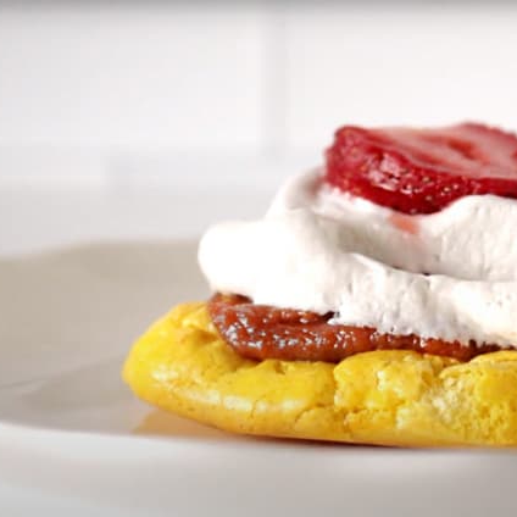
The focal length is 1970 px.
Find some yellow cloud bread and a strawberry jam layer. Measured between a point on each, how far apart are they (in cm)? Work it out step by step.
Yellow cloud bread: pixel (431, 395), depth: about 25.9 cm
Strawberry jam layer: pixel (313, 335), depth: about 27.2 cm
Offset in the image plane: about 1.8 cm
Depth offset = 27.2 - 25.9 = 1.3 cm
Distance = sqrt(offset in the image plane^2 + depth offset^2) = sqrt(1.8^2 + 1.3^2) = 2.2 cm
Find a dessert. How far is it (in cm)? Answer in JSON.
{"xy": [426, 309], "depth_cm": 26.9}
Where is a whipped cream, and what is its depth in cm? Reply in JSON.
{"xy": [437, 268], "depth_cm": 28.3}
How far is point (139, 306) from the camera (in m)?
0.367
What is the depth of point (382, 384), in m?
0.262
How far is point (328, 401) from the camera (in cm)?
26.4
